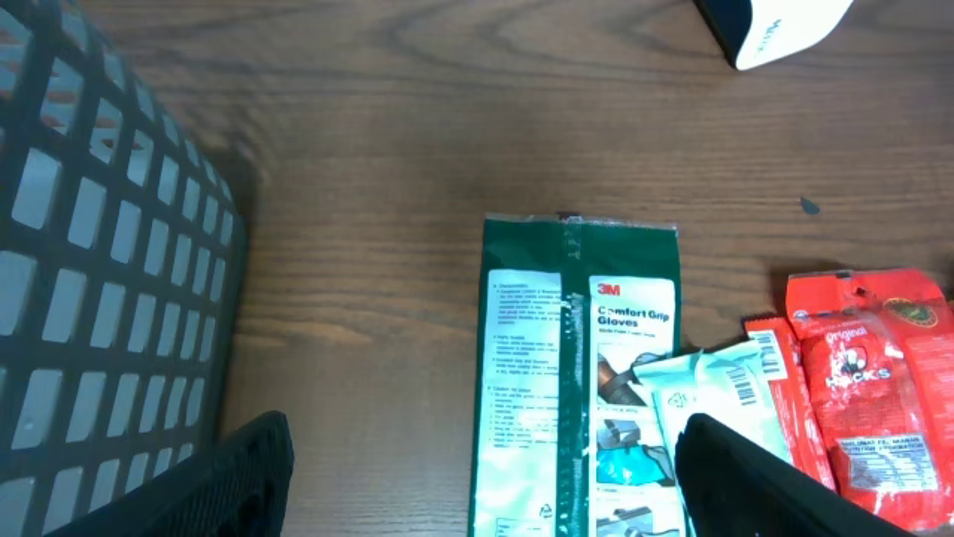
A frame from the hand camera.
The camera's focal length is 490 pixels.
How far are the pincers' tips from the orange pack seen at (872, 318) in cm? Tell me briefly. It's 32.7 centimeters.
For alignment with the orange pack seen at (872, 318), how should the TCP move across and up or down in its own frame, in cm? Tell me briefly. It's 25.0 centimeters right and 9.0 centimeters down.
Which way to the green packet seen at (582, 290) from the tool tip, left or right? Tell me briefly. Confirmed: right.
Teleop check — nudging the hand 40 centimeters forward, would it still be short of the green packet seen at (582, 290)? Nope.
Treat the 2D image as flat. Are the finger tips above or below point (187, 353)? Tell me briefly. The finger tips appear below point (187, 353) in the 2D image.
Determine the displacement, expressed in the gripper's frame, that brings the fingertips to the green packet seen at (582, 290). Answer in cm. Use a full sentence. Move the gripper 7.0 centimeters right, 8.7 centimeters down and 22.2 centimeters forward.
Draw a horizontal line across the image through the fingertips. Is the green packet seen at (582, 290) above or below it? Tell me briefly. In the image, the green packet seen at (582, 290) is above the fingertips.
